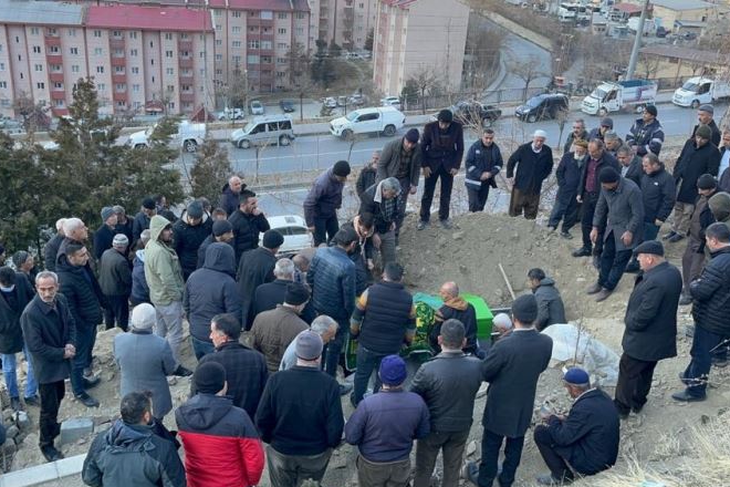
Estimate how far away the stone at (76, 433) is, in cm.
694.5
